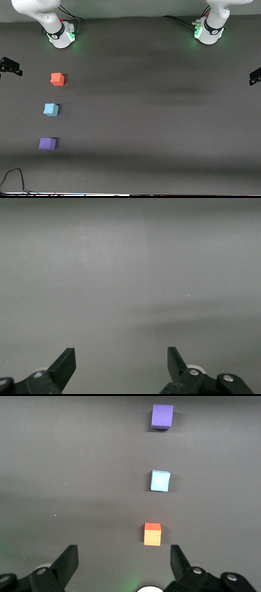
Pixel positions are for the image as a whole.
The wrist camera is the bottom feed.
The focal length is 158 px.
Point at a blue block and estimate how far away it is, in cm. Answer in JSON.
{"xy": [160, 481], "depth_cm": 54.5}
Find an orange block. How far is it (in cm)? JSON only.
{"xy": [153, 534], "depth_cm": 57.6}
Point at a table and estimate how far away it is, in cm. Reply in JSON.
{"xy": [61, 477], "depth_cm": 62.3}
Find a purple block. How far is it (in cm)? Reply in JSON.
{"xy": [162, 417], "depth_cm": 48.2}
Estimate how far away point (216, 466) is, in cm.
55.6
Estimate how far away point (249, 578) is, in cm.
64.1
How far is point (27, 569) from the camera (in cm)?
74.4
